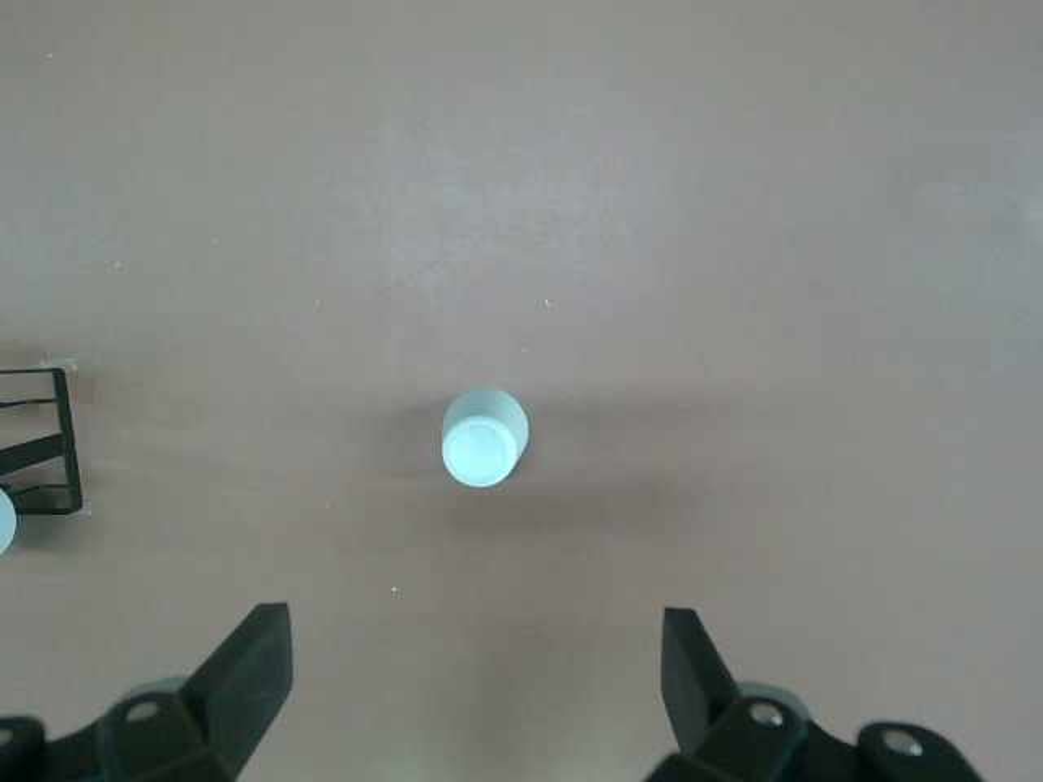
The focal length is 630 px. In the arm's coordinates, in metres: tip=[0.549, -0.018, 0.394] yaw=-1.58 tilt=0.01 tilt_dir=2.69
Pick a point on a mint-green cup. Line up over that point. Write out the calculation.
Mint-green cup: pixel (484, 442)
Spot straight below the gripper: (511, 409)
Gap right in the picture ≈ -0.019 m
Gap up in the picture ≈ -0.017 m
Picture right, in the arm's axes = (cos(yaw), sin(yaw)) = (cos(-1.58), sin(-1.58)) = (-0.009, -1.000)
Picture up, in the arm's axes = (-sin(yaw), cos(yaw)) = (1.000, -0.009)
Move = gap right × picture right + gap up × picture up = -0.019 × (-0.009, -1.000) + (-0.017) × (1.000, -0.009) = (-0.017, 0.019) m
New position = tip + move = (0.549, -0.018) + (-0.017, 0.019) = (0.532, 0.001) m
Distance to move = √((-0.017)² + 0.019²) = 0.025 m
Lined up already (within 0.02 m)? 0.025 ≥ 0.02, so no
